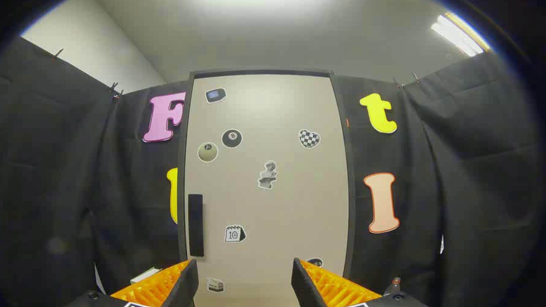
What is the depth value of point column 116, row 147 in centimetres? 84.0 centimetres
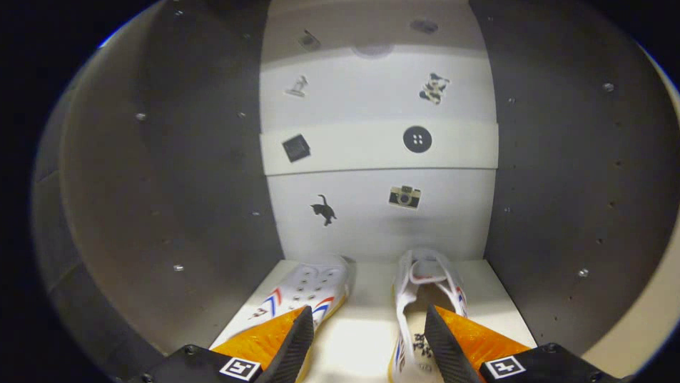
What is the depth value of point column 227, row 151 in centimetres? 26.1 centimetres
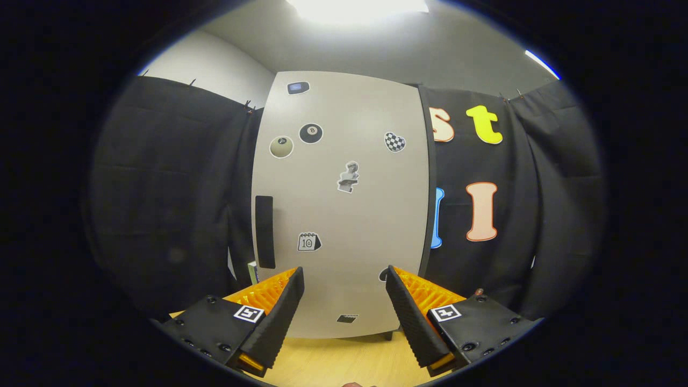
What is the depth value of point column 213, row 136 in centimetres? 85.9 centimetres
